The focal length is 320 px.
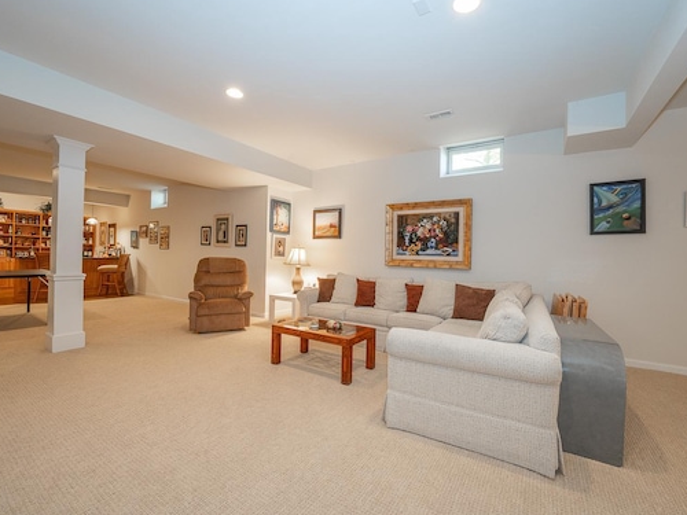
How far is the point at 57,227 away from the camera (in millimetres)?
3783

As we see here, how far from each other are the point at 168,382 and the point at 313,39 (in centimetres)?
319

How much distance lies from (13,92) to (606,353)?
196 inches

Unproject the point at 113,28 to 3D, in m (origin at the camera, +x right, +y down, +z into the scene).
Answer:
(-1.68, -1.68, 2.44)

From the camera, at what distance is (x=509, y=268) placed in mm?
4251

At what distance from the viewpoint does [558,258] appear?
3.93 meters

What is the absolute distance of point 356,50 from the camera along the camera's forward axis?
258 centimetres

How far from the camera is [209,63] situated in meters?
2.84

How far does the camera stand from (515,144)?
166 inches

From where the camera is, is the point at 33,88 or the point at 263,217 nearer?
the point at 33,88

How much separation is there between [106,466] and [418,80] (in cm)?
364

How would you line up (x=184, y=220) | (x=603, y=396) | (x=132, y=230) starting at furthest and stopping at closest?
(x=132, y=230) > (x=184, y=220) > (x=603, y=396)

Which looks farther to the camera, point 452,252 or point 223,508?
point 452,252

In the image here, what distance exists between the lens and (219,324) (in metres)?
4.87

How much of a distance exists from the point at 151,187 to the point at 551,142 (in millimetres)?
8273

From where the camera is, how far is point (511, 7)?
2.09 metres

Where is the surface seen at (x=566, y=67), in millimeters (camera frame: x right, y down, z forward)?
(1906, -1614, 2711)

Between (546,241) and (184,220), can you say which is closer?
(546,241)

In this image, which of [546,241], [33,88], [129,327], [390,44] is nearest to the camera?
[390,44]

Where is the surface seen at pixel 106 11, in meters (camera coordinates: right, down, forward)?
(-1.61, -1.68, 2.28)

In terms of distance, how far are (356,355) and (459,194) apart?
268 centimetres

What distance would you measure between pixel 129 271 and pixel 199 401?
746cm

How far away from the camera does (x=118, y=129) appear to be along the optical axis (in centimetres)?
350
